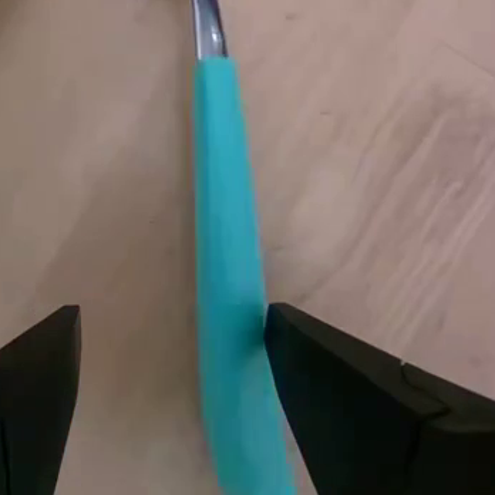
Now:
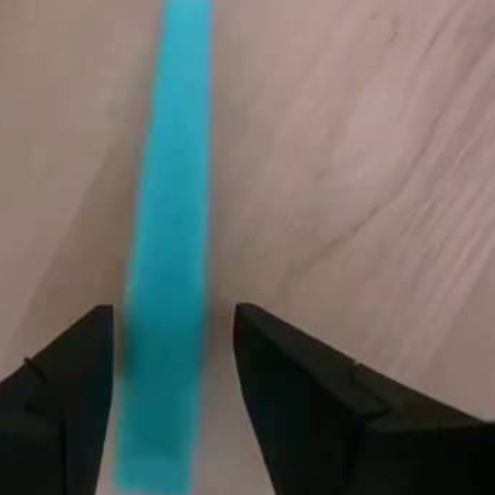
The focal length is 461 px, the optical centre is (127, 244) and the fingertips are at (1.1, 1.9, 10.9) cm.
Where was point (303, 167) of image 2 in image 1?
[260, 240]
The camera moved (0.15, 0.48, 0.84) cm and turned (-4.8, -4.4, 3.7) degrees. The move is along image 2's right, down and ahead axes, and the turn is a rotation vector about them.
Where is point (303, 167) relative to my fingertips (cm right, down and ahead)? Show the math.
Same point in image 1: (260, 240)
Lens distortion: small
Corrected for the turn = (260, 240) rotated by (4.8, 4.4, -3.7) degrees = (298, 191)
Disparity in y = 191 - 167 = 24 px
Pixels from centre = 191 - 244 = -53 px
Depth = (focal length · move down - pixels from centre · move ahead) / disparity = (461 · 0.48 - (-53) · 0.84) / 24 = (221.28 - (-44.52)) / 24 = 265.8 / 24 = 11.1 cm
Right of the camera = (x - centre x) · depth / focal length = (303 - 127) · 11.1 / 461 = 4.2 cm
Down from the camera = (y - centre y) · depth / focal length = (167 - 244) · 11.1 / 461 = -1.9 cm
From the fingertips = (right, down, depth) - fingertips = (4.2, -1.9, 11.1) - (1.1, 1.9, 10.9) = (3.1, -3.8, 0.2) cm
Between the fingers? no
